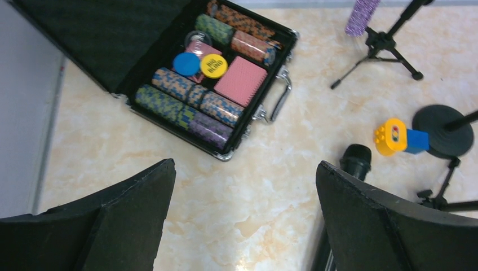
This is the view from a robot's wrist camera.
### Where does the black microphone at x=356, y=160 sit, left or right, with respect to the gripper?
Right, that's it.

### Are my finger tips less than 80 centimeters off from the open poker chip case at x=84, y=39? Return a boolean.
True

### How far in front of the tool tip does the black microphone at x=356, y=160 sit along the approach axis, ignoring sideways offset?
About 0.139 meters along the axis.

